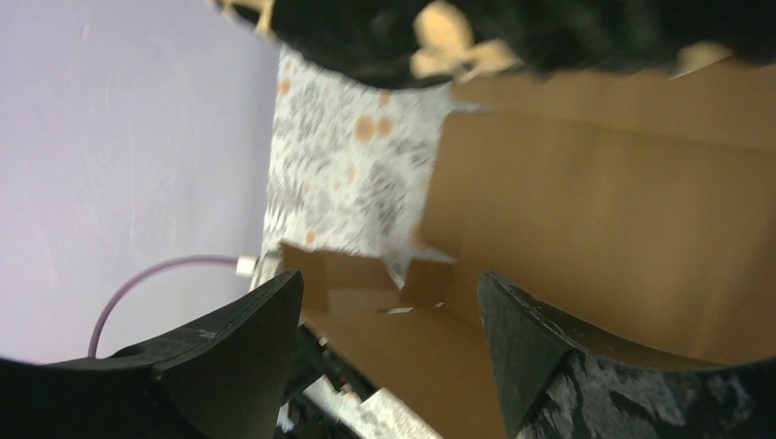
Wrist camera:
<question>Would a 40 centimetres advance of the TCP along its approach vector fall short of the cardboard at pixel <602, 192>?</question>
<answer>no</answer>
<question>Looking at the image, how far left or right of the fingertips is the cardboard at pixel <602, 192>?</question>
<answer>right by 19.8 centimetres</answer>
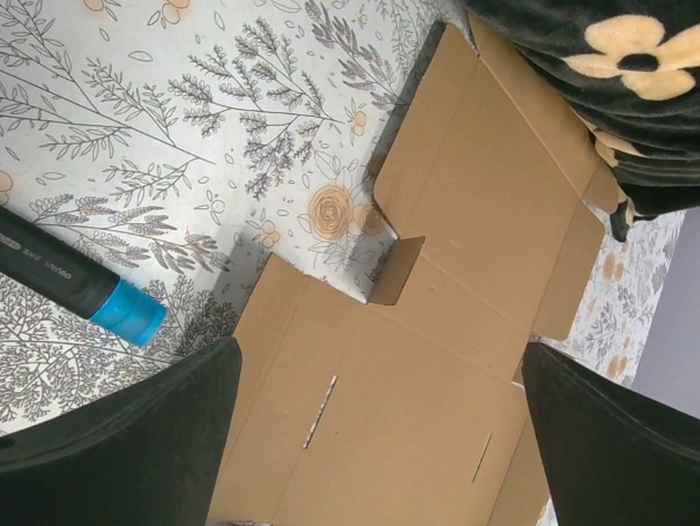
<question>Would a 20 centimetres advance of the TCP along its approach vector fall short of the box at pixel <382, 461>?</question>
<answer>no</answer>
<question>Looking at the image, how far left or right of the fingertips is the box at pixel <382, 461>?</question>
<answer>left by 0.5 centimetres</answer>
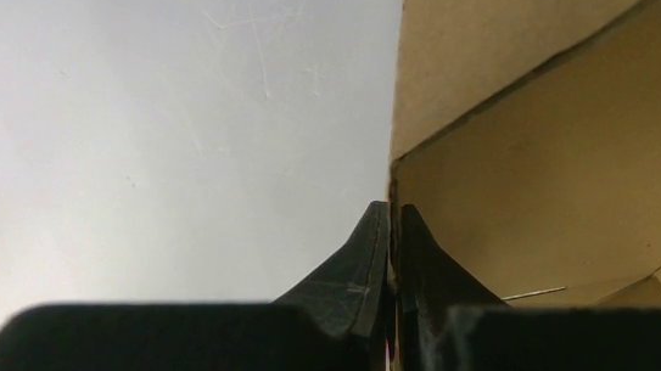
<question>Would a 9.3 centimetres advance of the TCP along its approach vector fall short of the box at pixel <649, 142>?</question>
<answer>no</answer>
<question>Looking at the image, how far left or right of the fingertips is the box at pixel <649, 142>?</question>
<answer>right by 9.6 centimetres</answer>
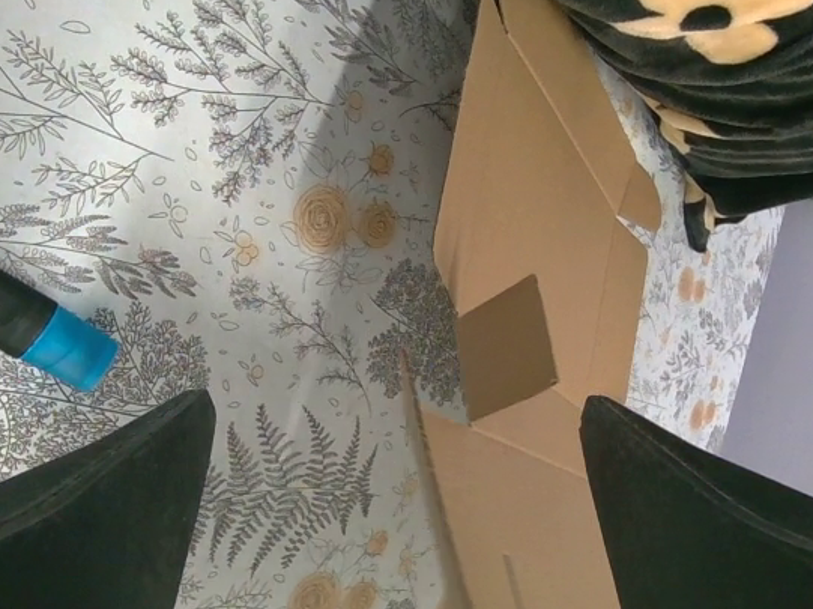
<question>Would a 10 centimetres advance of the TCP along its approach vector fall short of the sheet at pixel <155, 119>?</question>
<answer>yes</answer>
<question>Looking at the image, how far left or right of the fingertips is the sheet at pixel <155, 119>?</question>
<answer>left by 11.5 centimetres</answer>
